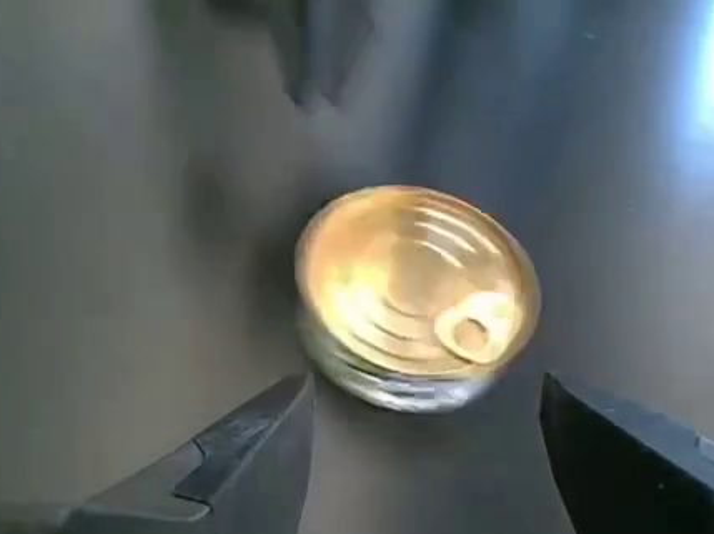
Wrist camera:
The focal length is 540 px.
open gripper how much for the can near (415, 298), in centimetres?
8.8 centimetres
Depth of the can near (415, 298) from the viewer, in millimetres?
192 millimetres
